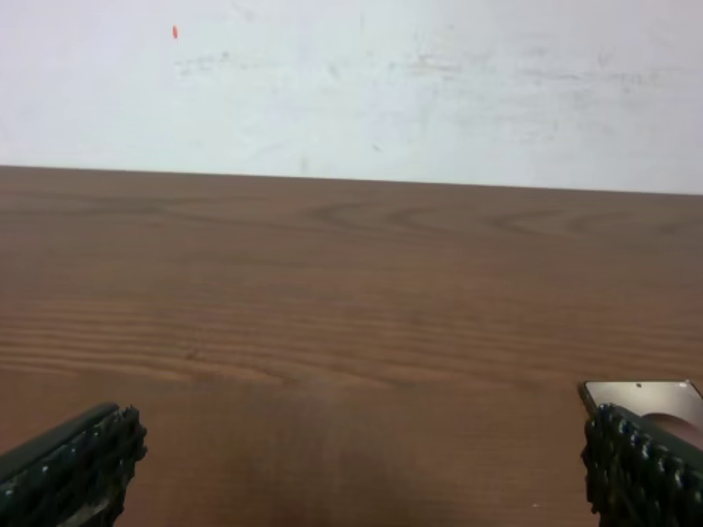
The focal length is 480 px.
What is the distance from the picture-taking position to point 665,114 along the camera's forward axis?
0.55 metres

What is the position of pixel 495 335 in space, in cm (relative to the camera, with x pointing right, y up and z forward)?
(11.3, -5.6, 36.8)

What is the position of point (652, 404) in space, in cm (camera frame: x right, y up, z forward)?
(19.8, -9.3, 30.5)

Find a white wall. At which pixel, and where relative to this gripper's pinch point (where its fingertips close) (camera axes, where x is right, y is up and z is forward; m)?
(361,81), offset (0.010, 0.244, 0.452)

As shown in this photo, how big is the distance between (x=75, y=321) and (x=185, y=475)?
0.17 metres

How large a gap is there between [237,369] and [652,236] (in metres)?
0.46

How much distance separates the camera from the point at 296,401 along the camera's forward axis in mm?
308

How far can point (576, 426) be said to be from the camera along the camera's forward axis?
0.973ft

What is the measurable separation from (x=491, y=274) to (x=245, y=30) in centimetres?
37.4

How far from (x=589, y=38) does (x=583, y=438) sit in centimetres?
43.8

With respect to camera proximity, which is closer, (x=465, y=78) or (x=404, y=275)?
(x=404, y=275)

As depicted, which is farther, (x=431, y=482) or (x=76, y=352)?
(x=76, y=352)

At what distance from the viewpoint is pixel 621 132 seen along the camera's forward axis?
1.856 feet

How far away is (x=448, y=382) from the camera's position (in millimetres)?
326

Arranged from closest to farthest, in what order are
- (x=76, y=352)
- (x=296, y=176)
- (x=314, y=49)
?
(x=76, y=352), (x=314, y=49), (x=296, y=176)

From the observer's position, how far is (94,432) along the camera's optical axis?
85 millimetres

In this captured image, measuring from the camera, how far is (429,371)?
0.34m

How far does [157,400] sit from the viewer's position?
0.30 m
